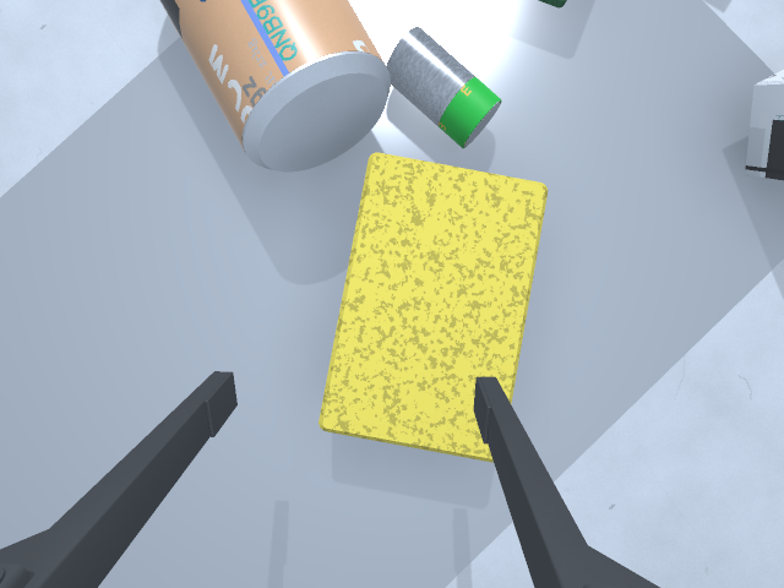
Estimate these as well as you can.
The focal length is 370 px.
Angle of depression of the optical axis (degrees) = 88 deg
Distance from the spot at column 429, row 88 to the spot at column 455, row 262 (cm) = 8.0 centimeters
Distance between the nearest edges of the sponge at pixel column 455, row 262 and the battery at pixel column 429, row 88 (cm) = 1.9 centimeters
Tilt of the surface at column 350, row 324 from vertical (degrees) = 90 deg
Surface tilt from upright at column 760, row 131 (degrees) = 0 deg
